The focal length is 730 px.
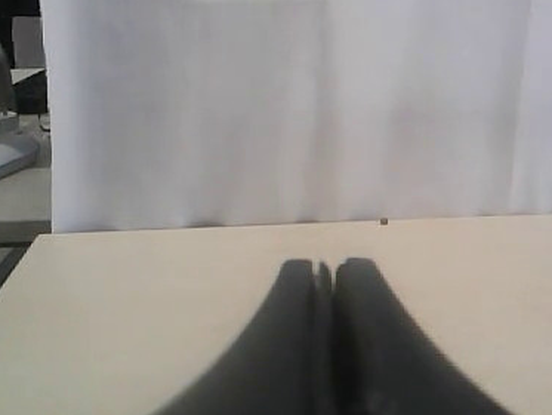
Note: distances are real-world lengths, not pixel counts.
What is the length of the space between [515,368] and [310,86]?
31.0 cm

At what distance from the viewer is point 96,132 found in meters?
0.696

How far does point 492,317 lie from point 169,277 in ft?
0.929

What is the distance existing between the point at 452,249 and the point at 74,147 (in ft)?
1.217

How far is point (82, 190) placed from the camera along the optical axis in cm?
71.9

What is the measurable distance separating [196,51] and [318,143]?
14.4 cm

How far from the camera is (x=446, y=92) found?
2.231ft

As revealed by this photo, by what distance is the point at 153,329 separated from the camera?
0.594 metres

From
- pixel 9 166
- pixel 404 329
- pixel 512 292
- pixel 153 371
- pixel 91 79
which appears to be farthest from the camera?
pixel 9 166

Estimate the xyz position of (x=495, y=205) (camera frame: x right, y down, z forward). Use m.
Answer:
(0.223, -0.002, 0.728)

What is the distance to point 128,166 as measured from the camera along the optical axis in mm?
710

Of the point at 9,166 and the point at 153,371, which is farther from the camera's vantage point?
the point at 9,166

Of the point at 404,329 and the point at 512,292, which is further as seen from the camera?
the point at 512,292

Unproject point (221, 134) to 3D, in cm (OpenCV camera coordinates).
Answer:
(-5.2, -7.0, 69.7)

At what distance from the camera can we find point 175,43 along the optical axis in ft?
2.170

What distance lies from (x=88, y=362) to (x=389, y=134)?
336mm

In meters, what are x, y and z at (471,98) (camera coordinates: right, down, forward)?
(0.188, -0.104, 0.682)

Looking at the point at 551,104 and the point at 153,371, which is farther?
the point at 551,104

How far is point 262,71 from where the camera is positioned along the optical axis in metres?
0.672

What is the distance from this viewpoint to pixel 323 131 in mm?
696

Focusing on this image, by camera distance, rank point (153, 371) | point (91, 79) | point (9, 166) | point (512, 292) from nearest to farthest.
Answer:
point (153, 371), point (512, 292), point (91, 79), point (9, 166)

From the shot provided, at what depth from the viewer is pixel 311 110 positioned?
0.687 metres

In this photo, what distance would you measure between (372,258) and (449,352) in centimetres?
16.0
